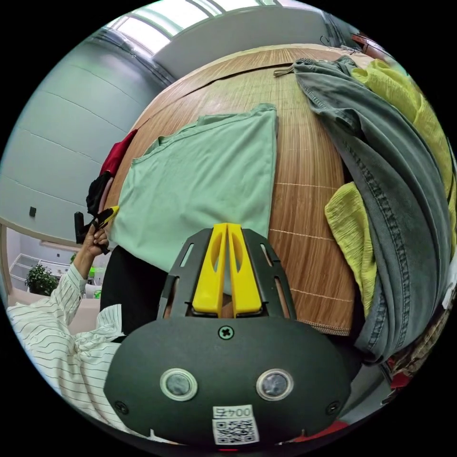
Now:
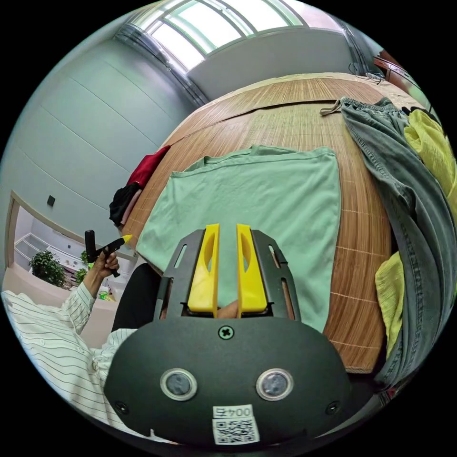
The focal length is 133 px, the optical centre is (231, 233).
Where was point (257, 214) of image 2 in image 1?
[195, 178]
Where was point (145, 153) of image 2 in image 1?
[115, 141]
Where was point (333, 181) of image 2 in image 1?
[267, 133]
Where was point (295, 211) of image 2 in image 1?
[227, 168]
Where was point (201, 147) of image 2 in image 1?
[162, 125]
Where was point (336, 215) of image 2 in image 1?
[269, 163]
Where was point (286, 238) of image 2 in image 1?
[218, 195]
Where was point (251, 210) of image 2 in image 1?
[191, 175]
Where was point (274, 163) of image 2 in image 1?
[216, 128]
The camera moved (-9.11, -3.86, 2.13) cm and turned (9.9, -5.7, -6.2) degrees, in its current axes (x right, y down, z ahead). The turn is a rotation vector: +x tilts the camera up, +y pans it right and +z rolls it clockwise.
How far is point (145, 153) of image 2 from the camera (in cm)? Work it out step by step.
Match in image 1: (115, 141)
Lens distortion: too large to triangulate
Estimated depth ≈ 156.6 cm
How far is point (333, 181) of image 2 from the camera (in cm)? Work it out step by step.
Match in image 1: (267, 133)
Lens distortion: too large to triangulate
Estimated depth ≈ 20.1 cm
